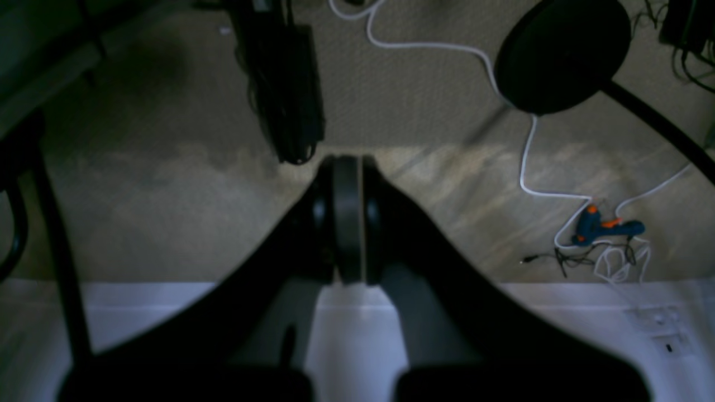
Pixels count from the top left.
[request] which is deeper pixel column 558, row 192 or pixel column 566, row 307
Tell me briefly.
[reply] That would be pixel column 566, row 307.
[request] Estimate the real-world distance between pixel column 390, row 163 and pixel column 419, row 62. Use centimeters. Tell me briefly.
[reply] Close to 23.0 cm.
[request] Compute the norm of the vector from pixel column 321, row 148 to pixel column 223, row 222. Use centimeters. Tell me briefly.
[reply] Estimated: 40.5 cm.
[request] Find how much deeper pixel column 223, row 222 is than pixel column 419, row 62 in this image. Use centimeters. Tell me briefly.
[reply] Estimated 31.6 cm.
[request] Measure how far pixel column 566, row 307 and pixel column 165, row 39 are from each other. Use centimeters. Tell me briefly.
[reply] About 137.9 cm, straight-line.
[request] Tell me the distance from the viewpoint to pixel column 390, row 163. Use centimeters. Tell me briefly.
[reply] It's 71.9 cm away.
